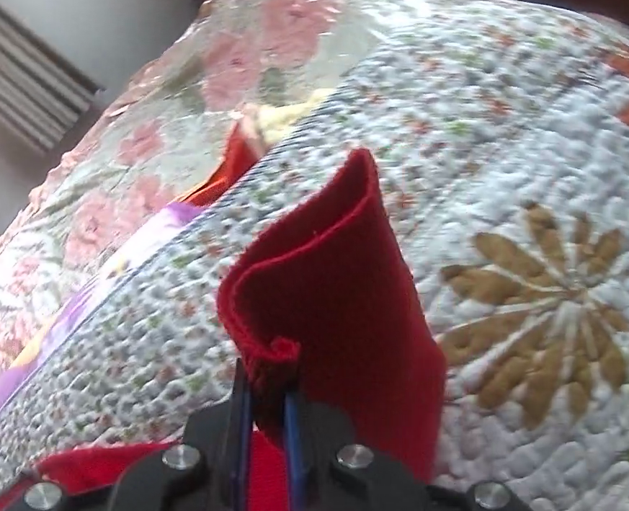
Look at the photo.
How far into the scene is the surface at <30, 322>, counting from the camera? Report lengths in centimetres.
The distance from the camera to the surface at <30, 322> is 95.6 cm.
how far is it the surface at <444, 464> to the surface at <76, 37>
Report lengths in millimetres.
Measured point to point, the surface at <444, 464> and the surface at <76, 37> are 1759 mm apart.
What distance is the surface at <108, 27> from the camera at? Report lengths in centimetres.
The estimated depth of the surface at <108, 27> from the camera is 141.4 cm.
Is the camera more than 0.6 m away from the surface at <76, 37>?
yes
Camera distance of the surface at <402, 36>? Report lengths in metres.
The distance from the camera to the surface at <402, 36> is 0.351 m.
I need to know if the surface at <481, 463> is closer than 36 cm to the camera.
yes
